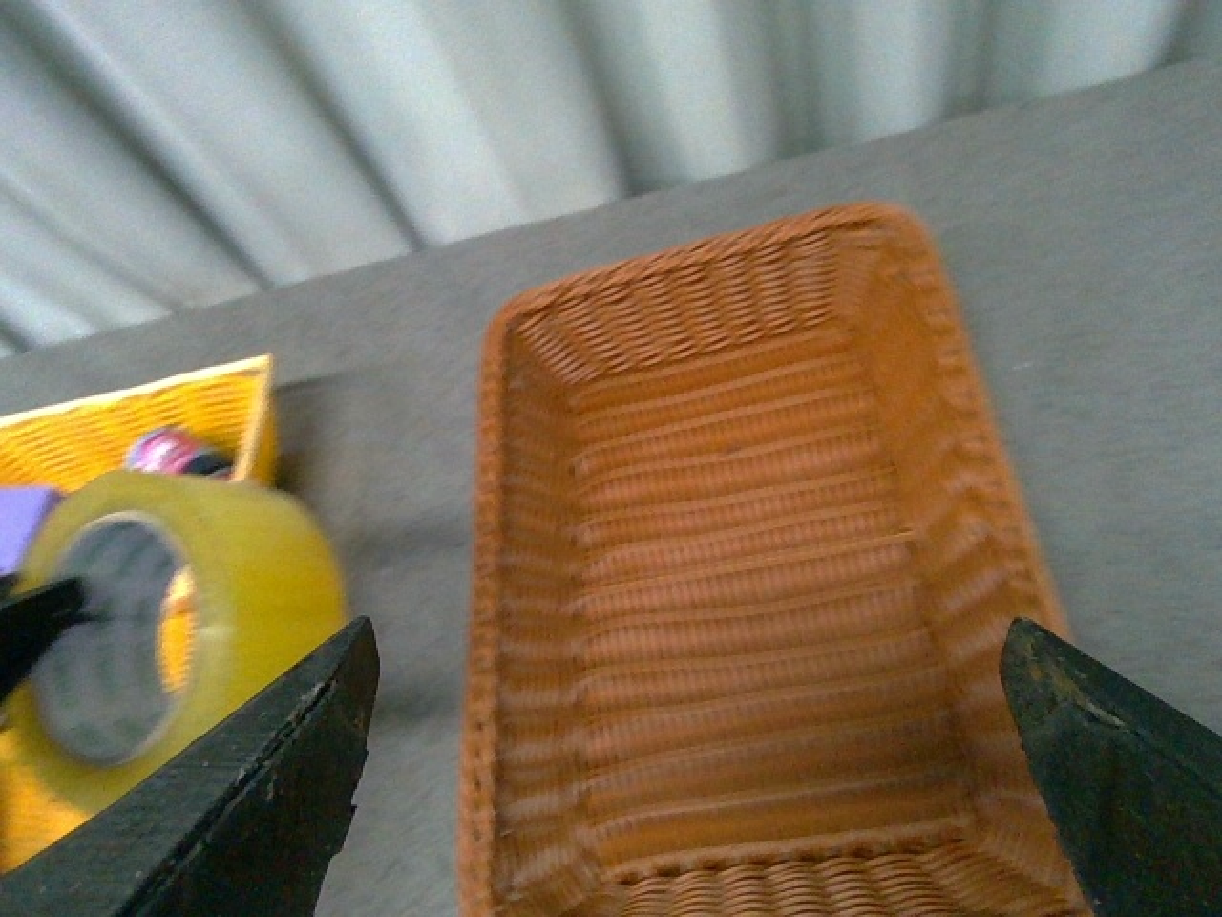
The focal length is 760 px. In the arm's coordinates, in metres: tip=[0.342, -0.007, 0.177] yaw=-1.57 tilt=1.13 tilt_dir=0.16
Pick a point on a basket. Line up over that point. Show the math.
Basket: at (757, 558)
Spot straight below the gripper: (826, 858)
Gap right in the picture ≈ -0.015 m
Gap up in the picture ≈ 0.137 m
Picture right, in the arm's axes = (cos(yaw), sin(yaw)) = (cos(-1.57), sin(-1.57)) = (0.001, -1.000)
Picture up, in the arm's axes = (-sin(yaw), cos(yaw)) = (1.000, 0.001)
Move = gap right * picture right + gap up * picture up = -0.015 * (0.001, -1.000) + 0.137 * (1.000, 0.001) = (0.137, 0.015) m
Goal = tip + move = (0.342, -0.007) + (0.137, 0.015) = (0.479, 0.008) m
Length of the move = sqrt(0.137^2 + 0.015^2) = 0.138 m
Lined up before the move (within 0.02 m)? 0.138 >= 0.02, so no
